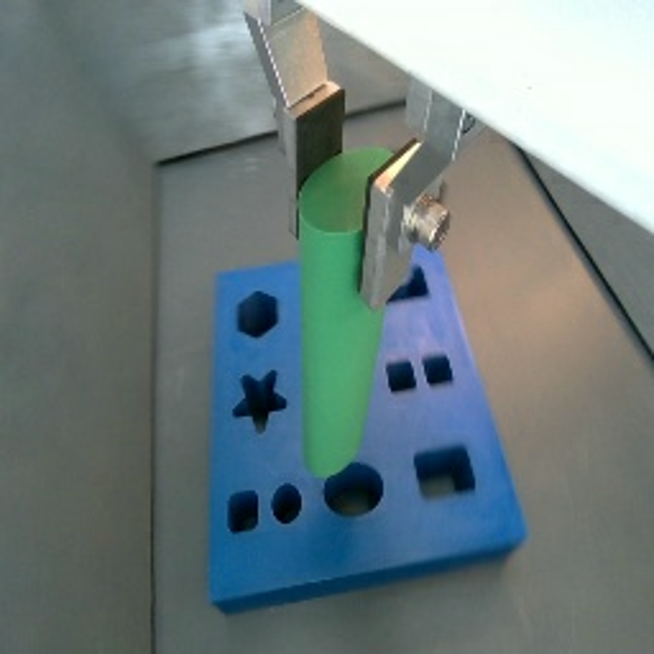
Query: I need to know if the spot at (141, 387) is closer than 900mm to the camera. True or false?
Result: True.
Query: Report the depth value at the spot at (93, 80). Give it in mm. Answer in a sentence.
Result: In this image, the depth of the spot at (93, 80) is roughly 541mm.
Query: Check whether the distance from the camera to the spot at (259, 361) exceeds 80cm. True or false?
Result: False.
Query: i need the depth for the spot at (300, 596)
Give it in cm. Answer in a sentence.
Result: The spot at (300, 596) appears at a camera distance of 30.1cm.
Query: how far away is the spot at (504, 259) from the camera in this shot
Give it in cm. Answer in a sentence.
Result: The distance from the camera to the spot at (504, 259) is 46.3cm.
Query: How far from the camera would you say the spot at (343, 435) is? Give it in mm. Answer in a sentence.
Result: The z-distance from the camera to the spot at (343, 435) is 213mm.
